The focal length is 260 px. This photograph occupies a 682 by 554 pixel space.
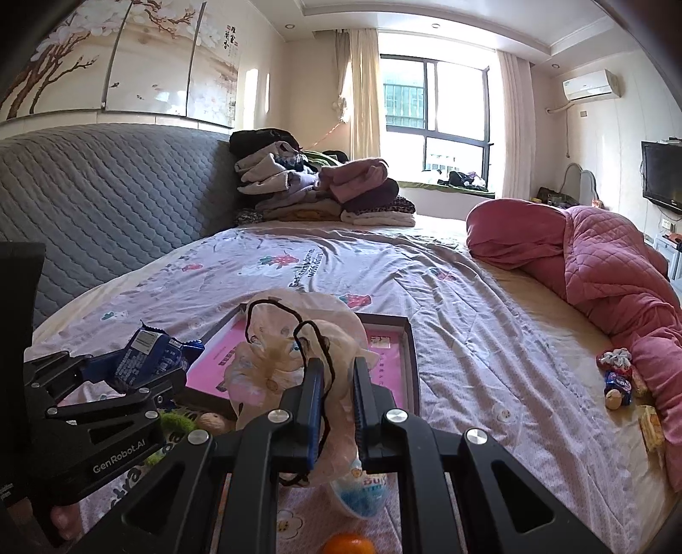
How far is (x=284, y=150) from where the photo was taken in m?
1.333

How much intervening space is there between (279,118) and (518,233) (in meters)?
2.708

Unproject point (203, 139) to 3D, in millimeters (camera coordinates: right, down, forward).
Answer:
(-719, -842, 1070)

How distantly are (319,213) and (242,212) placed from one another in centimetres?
44.5

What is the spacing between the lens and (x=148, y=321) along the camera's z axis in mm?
422

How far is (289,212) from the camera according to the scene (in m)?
1.343

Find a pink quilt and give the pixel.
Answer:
(597,264)

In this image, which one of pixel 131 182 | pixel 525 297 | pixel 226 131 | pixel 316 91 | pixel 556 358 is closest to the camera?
pixel 556 358

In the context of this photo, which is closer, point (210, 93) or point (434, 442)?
point (434, 442)

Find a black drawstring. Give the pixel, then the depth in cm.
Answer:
(325, 347), 11.6 cm

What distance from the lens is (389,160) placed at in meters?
2.994

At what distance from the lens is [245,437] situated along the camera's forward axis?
0.064 m

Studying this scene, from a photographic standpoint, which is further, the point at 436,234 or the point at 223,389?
the point at 436,234

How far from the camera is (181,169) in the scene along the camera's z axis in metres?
0.919

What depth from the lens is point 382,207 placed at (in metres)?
1.259

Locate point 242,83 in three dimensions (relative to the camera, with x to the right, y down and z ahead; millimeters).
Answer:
(-779, -1741, 1475)

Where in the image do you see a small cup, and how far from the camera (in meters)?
(360, 490), 0.151 meters

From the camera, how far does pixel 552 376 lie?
0.910 feet

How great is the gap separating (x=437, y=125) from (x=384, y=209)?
262.4 cm

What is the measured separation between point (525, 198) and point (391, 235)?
2466 mm
